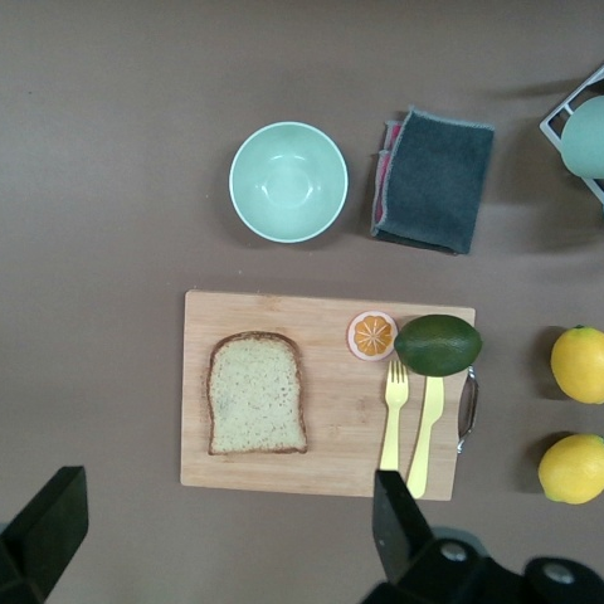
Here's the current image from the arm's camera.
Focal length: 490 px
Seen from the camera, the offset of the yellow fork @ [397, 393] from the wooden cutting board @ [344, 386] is 5.9 cm to the right, 0.6 cm down and 1.0 cm back.
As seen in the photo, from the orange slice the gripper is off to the left.
